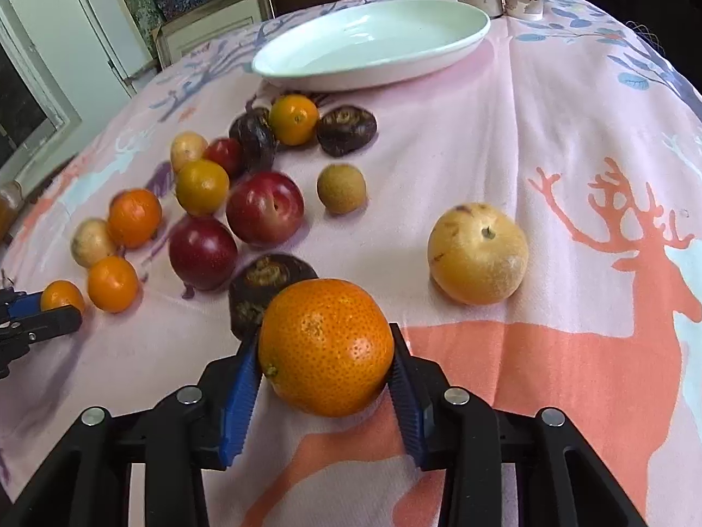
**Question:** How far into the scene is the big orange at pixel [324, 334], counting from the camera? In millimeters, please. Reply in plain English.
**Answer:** From the look of it, the big orange at pixel [324, 334] is 94 millimeters from the camera.

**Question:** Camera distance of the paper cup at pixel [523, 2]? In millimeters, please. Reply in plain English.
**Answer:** The depth of the paper cup at pixel [523, 2] is 288 millimeters.

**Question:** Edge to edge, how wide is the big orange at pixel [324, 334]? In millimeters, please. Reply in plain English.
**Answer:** The width of the big orange at pixel [324, 334] is 42 millimeters.

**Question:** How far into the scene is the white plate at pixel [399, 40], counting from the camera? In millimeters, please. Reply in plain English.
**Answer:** From the viewpoint of this photo, the white plate at pixel [399, 40] is 321 millimeters away.

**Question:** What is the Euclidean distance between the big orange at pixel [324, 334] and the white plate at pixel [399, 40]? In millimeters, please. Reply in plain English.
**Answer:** The direct distance between the big orange at pixel [324, 334] and the white plate at pixel [399, 40] works out to 356 millimeters.

